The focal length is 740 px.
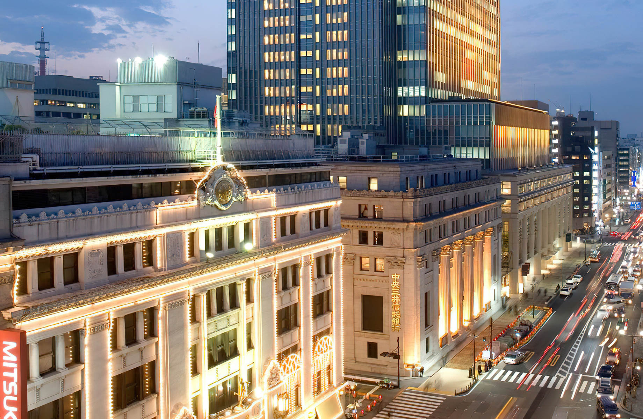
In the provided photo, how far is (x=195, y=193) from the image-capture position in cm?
5391

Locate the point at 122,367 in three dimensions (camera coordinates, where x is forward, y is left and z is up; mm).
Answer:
(46406, 12438, -9843)

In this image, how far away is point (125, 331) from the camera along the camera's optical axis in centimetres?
4706

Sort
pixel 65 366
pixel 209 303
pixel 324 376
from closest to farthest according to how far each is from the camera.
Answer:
1. pixel 65 366
2. pixel 209 303
3. pixel 324 376

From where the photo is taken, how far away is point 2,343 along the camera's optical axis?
119ft

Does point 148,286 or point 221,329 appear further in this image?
point 221,329

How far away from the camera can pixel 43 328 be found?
40.7m

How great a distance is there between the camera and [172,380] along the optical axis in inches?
2000

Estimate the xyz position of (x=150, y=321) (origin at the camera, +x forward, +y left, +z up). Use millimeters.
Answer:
(49312, 11317, -7425)

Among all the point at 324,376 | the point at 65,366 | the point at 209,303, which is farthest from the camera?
the point at 324,376

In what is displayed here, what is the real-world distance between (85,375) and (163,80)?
133 feet

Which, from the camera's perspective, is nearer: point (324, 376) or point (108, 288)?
point (108, 288)

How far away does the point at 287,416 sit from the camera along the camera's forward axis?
6462 centimetres

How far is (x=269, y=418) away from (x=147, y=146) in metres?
25.7

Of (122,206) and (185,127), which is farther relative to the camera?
(185,127)

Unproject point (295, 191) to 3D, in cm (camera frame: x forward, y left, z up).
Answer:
(6719, 232, 163)

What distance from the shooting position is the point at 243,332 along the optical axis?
5931cm

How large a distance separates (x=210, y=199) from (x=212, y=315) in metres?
8.81

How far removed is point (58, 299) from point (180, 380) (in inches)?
515

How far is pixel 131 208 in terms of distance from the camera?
4762 cm

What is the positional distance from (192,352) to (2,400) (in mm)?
18356

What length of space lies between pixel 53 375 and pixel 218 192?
62.6 feet

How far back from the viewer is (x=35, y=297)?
40.9 m
